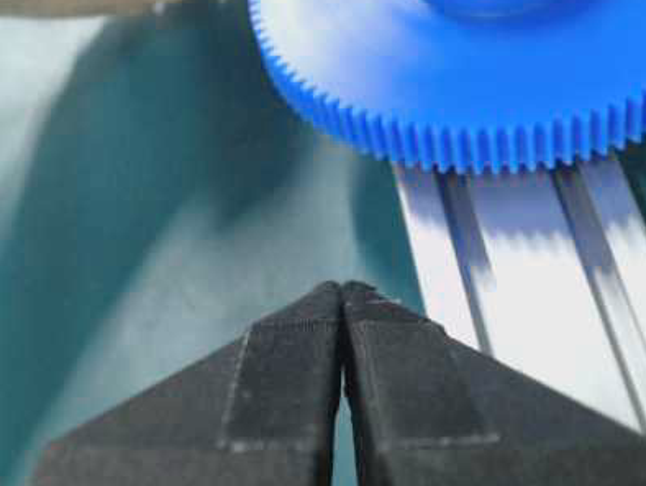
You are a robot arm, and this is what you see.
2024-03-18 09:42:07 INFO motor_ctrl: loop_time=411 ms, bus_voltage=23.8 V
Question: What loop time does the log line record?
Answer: The log line records a loop time of 411 ms.

Question: Is the surface at <628, 258> more in the foreground than the surface at <45, 348>?
Answer: Yes

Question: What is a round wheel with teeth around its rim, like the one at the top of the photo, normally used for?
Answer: Transmitting rotation between moving parts

Question: Estimate, in the real 3D scene, the distance from the wide blue toothed gear at <520, 28> to the surface at <294, 87>. (Unit: cm) Leave out the unit.
Answer: 6.6

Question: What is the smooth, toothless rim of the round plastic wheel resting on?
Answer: The rim isn't smooth; it has teeth.

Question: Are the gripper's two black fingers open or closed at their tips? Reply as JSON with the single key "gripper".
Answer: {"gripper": "closed"}

Question: Range to the wide blue toothed gear at <520, 28>, in cm? Leave out the unit.
Answer: 29.9

